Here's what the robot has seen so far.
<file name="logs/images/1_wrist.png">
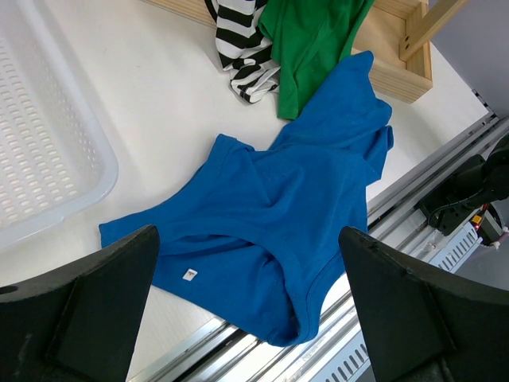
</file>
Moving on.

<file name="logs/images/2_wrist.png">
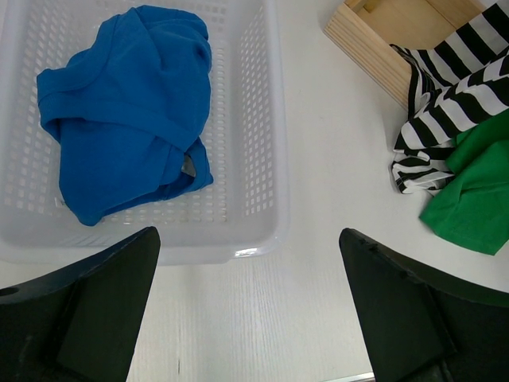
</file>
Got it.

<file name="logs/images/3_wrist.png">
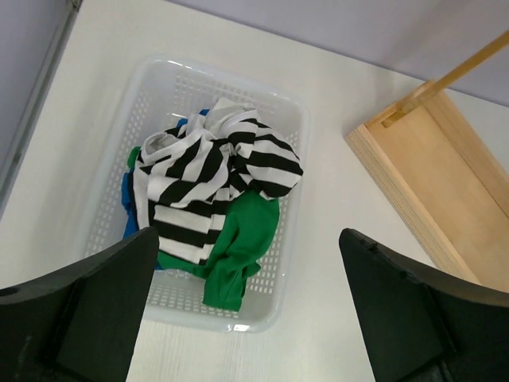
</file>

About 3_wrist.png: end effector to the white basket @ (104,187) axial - 17.4 cm
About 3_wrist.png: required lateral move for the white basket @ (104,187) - left
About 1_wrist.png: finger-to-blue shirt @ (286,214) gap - 26.4 cm
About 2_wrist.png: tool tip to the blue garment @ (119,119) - 25.1 cm
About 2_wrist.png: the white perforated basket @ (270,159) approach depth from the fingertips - 15.6 cm
